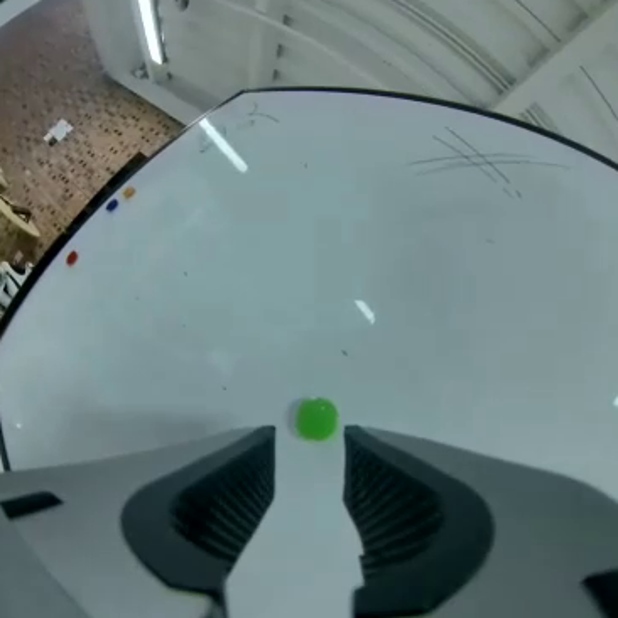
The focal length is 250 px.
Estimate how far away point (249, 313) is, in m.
0.228
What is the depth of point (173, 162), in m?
0.430
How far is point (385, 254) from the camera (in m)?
0.228
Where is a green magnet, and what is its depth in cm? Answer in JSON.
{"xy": [318, 417], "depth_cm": 17.2}
